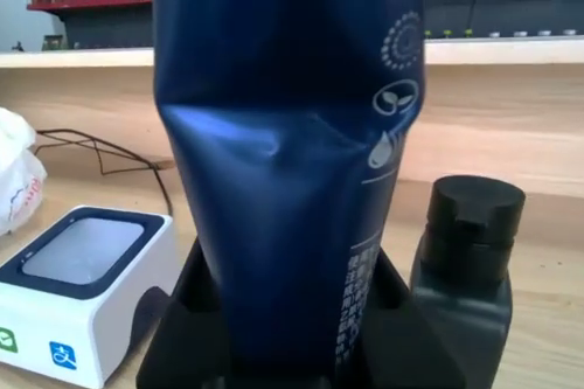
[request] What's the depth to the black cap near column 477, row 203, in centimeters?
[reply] approx. 12.3 cm
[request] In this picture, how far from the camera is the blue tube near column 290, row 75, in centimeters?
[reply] approx. 4.4 cm
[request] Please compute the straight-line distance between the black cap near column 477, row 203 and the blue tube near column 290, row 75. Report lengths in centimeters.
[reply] approx. 10.5 cm
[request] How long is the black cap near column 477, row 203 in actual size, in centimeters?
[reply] approx. 4.0 cm
